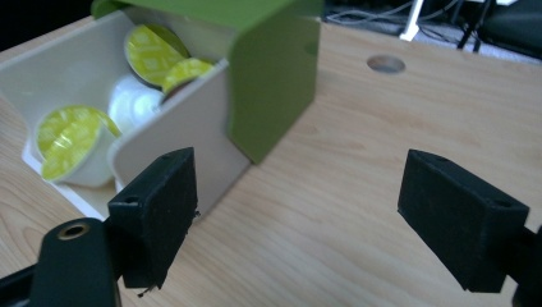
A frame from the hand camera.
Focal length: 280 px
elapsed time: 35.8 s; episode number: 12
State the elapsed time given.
35.8 s

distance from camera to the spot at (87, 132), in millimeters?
Approx. 183mm.

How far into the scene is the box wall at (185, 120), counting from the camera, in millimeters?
Approx. 160mm.

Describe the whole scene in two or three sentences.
A white and green box lies open on a light wooden table, holding several small cups or capsules with yellow-green patterned lids. Two black gripper fingers reach in from the left and right edges of the view. Cables and dark furniture parts are visible in the background at the top.

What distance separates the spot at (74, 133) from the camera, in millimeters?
Approx. 188mm.

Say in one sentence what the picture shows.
The picture shows a gripper's black fingers over a wooden table, near an open container of small cups with yellow-green lids.

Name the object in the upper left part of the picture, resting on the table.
It is an open white and green box.

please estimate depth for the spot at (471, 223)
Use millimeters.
Approx. 68mm.

